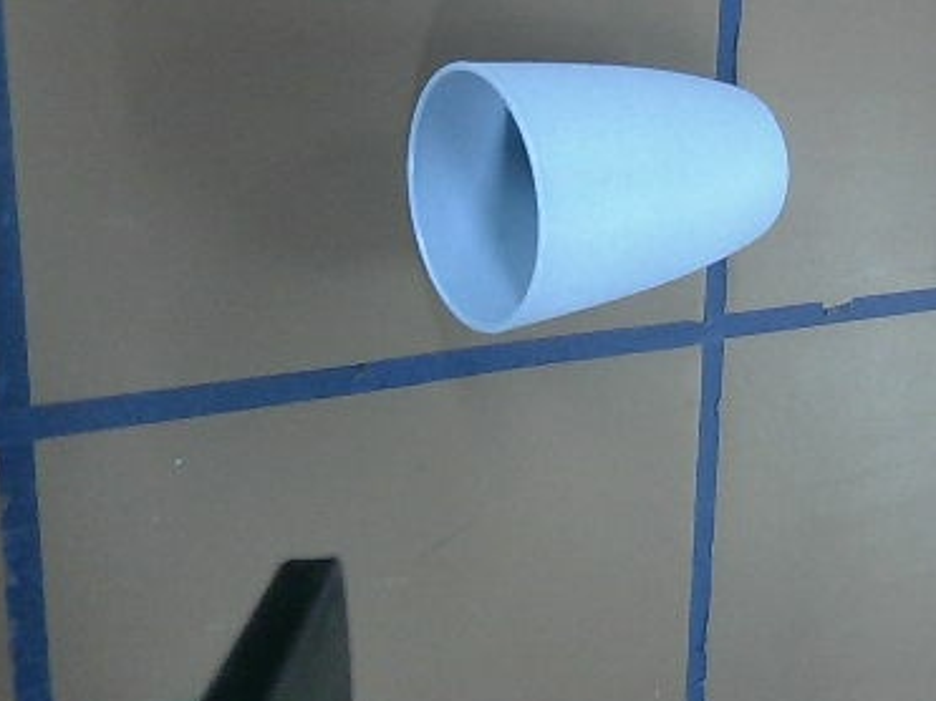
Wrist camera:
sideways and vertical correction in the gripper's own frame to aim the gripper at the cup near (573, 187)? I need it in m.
left: 0.026 / up: 0.032

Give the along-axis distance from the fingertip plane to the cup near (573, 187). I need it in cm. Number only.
17.3

